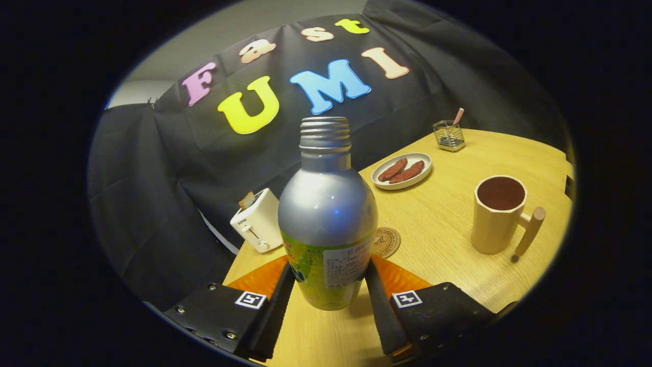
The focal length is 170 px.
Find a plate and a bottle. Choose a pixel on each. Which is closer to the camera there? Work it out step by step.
Plate: pixel (419, 177), depth ~ 40.0 cm
Bottle: pixel (327, 213), depth ~ 7.9 cm
Depths: 7.9 < 40.0
Closer to the camera: bottle
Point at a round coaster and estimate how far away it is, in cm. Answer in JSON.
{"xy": [387, 242], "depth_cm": 28.8}
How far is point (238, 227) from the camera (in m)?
0.398
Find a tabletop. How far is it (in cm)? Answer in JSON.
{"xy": [443, 224], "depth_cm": 25.2}
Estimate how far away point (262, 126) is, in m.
0.670
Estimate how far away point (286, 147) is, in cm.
72.0
